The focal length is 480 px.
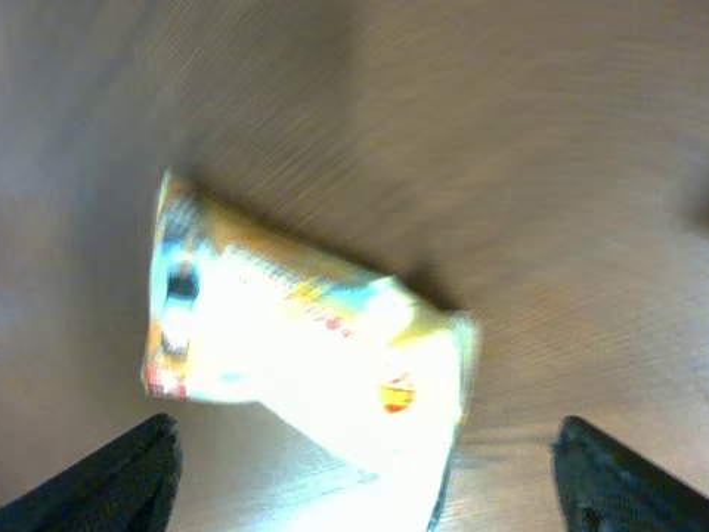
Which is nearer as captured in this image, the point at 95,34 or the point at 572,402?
the point at 572,402

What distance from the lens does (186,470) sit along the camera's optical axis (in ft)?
1.265

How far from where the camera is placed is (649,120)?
0.186 metres

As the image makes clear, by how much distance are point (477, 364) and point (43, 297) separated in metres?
0.355

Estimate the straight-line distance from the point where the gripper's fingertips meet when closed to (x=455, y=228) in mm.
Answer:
155

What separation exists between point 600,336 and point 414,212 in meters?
0.105

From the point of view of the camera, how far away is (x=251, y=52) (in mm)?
251

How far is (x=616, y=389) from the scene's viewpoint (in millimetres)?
222

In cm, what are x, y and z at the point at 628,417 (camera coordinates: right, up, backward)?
(13.1, -7.2, -22.4)

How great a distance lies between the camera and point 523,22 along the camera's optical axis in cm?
19.4

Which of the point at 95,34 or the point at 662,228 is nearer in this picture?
the point at 662,228

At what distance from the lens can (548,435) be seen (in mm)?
244

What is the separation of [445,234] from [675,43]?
11.8 centimetres

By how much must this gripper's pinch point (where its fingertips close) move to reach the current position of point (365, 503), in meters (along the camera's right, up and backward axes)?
(0.006, -0.120, -0.217)

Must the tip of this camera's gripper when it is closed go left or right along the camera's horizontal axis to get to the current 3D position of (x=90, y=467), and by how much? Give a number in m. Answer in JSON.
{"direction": "left", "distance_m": 0.041}

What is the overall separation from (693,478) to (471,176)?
0.175 meters

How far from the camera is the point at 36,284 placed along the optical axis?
0.397 metres

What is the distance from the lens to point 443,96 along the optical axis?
0.216m

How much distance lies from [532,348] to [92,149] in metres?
0.302

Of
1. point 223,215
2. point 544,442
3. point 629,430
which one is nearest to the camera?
point 629,430

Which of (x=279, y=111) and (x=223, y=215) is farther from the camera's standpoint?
(x=223, y=215)

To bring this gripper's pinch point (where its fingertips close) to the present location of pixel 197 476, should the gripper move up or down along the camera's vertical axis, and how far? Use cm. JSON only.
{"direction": "down", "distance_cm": 13.3}

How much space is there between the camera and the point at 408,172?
23.4cm

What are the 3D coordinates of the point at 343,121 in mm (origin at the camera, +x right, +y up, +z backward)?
(-5, 72, -241)

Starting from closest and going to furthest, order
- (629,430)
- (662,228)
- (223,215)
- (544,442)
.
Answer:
(662,228) → (629,430) → (544,442) → (223,215)

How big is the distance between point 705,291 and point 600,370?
0.184ft

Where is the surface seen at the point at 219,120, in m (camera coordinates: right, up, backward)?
(-0.076, 0.083, -0.273)
